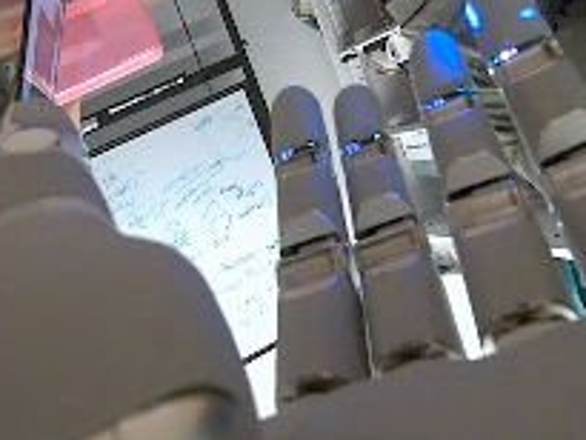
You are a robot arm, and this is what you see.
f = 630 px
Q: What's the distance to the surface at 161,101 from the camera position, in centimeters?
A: around 206.2 centimeters
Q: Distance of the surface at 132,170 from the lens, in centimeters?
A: around 203.7 centimeters
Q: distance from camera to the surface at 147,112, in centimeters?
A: around 204.9 centimeters
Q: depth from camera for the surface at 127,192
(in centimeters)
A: around 203.2 centimeters
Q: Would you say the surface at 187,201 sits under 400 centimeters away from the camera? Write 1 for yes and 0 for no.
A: 1
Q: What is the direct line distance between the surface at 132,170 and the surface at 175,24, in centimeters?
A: around 48.0 centimeters
